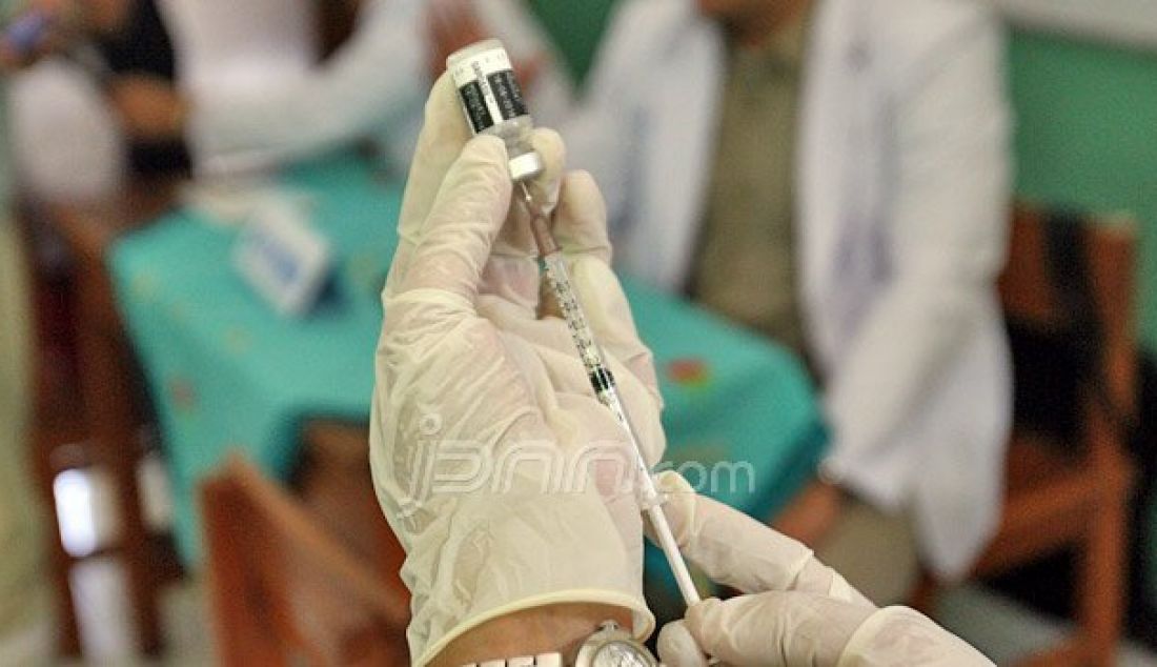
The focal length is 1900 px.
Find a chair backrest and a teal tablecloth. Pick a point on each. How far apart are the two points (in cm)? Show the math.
Chair backrest: at (1099, 300), depth ≈ 233.7 cm
Teal tablecloth: at (330, 355), depth ≈ 221.3 cm
Offset across the image ≈ 93.0 cm
Depth offset = 233.7 − 221.3 = 12.4 cm
Distance = √(offset across the image² + depth offset²) = √(93.0² + 12.4²) = 93.8 cm
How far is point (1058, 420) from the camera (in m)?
2.504
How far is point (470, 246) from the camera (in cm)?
132.6
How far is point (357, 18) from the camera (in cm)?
287.6
